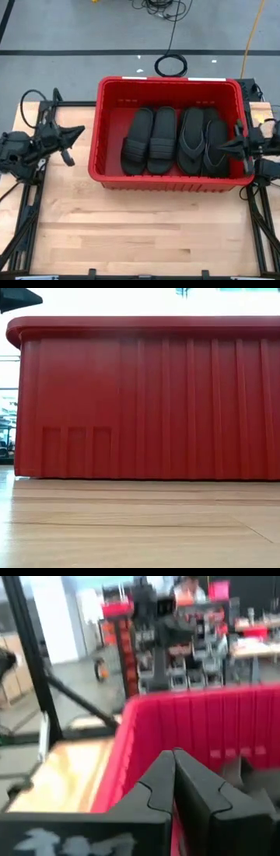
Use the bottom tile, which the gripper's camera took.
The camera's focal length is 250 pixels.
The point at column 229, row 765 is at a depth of 42 centimetres.
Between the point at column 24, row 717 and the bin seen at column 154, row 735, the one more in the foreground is the bin seen at column 154, row 735.
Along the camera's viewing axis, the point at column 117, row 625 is 264 centimetres out.
